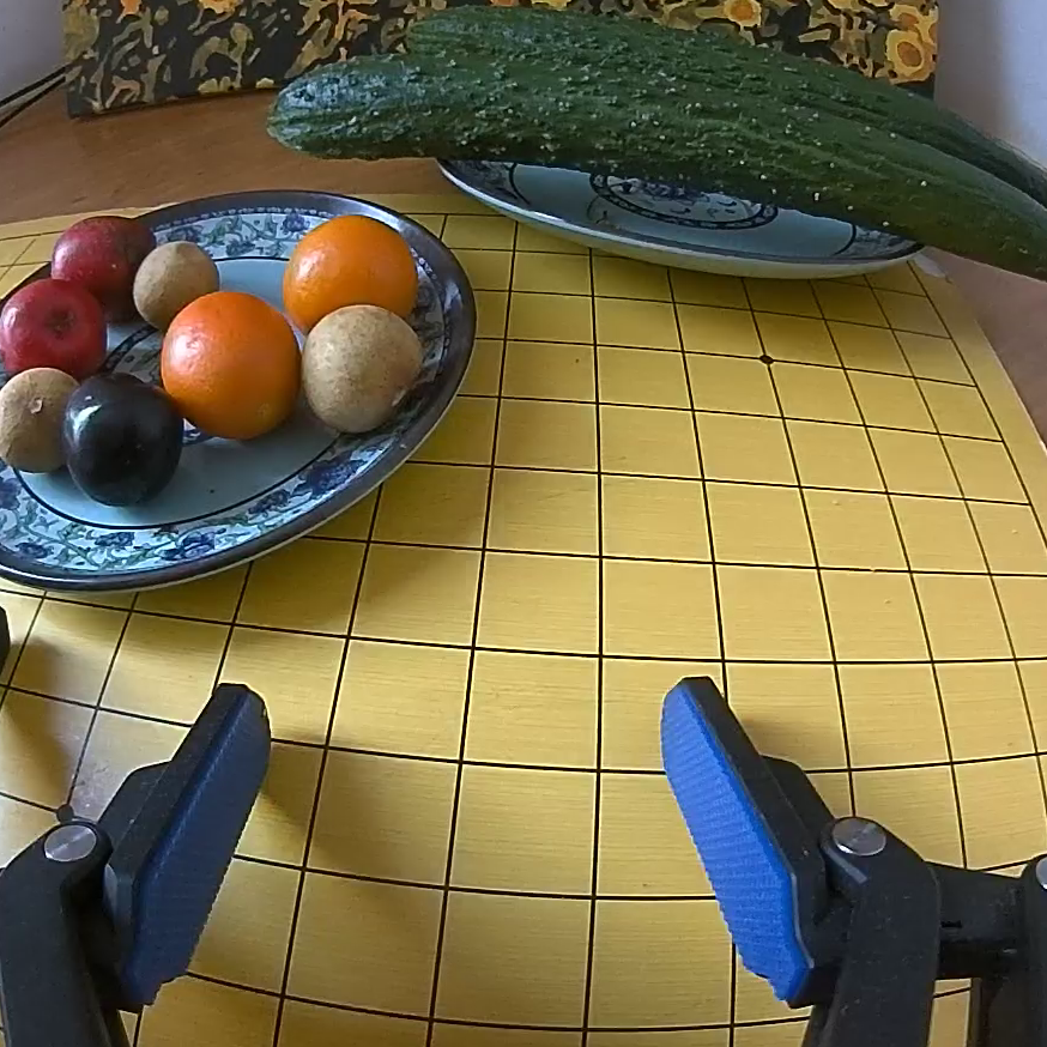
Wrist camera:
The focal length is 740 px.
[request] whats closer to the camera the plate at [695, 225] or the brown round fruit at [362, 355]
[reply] brown round fruit
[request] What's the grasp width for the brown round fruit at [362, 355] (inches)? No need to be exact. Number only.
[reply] 1
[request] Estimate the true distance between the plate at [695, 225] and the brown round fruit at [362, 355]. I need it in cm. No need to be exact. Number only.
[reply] 13
